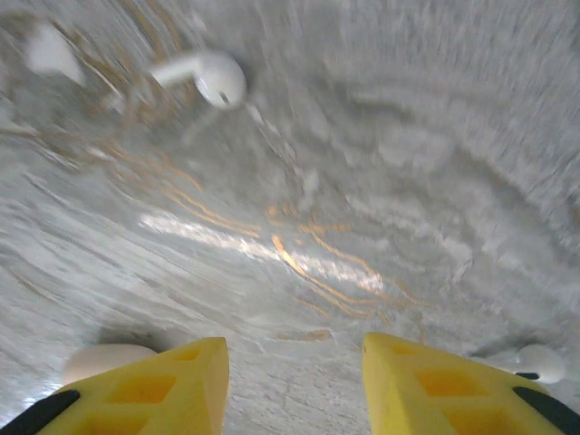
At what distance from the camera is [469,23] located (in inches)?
4.08

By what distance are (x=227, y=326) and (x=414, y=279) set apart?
0.281 ft

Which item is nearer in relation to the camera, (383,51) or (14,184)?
(383,51)

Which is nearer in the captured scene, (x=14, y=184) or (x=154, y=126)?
(x=154, y=126)

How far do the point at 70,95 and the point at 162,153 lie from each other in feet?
0.133

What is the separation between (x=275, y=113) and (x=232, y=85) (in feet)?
0.057

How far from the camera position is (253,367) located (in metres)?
0.171

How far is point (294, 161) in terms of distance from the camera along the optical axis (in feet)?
0.422

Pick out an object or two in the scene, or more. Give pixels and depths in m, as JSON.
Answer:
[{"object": "earbud", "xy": [213, 80], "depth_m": 0.122}]

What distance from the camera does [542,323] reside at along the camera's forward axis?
0.137m

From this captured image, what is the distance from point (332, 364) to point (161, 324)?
3.27 inches

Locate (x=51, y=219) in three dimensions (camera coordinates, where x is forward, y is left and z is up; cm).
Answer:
(15.6, 10.7, -0.1)

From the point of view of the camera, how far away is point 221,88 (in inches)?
4.83

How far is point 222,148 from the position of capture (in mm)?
131

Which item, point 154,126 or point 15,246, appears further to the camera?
point 15,246

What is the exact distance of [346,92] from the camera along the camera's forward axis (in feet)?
0.383

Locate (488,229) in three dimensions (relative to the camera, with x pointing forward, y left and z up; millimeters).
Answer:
(126, -71, -5)

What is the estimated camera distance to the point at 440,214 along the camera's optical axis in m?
0.127
